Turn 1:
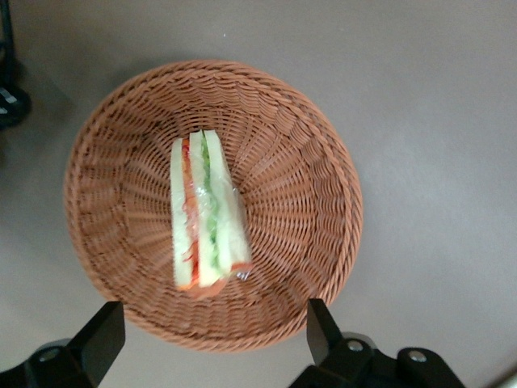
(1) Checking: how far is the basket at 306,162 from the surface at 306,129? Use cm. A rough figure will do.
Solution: As the crow flies, the basket at 306,162 to the surface at 306,129 is 5 centimeters.
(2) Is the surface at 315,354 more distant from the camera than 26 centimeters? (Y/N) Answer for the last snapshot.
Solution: N
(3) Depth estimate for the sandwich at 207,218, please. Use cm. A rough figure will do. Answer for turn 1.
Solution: The sandwich at 207,218 sits 25 centimeters from the camera.
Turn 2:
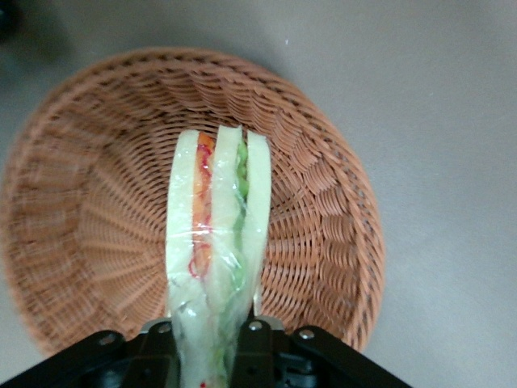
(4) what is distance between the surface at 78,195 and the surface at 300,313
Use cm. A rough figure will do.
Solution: The surface at 300,313 lies at a distance from the surface at 78,195 of about 22 centimeters.
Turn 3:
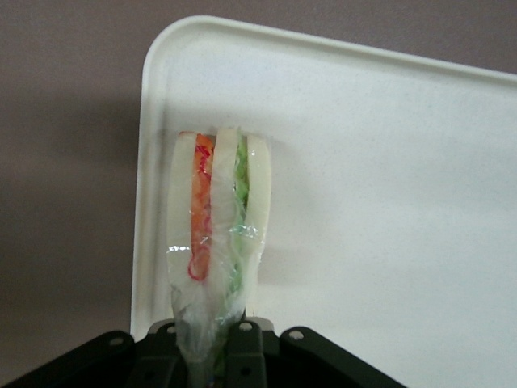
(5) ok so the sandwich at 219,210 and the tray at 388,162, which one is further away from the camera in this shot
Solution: Ranking the sandwich at 219,210 and the tray at 388,162 by depth, the farther comes out as the tray.
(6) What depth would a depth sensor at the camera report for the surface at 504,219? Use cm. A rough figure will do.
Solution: From the viewpoint of this photo, the surface at 504,219 is 21 centimeters away.
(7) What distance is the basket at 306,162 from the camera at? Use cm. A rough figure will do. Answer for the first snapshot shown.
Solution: The z-distance from the camera to the basket at 306,162 is 32 centimeters.
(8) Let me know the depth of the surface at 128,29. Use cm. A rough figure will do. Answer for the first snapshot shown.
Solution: Looking through the camera, the surface at 128,29 is about 32 centimeters away.
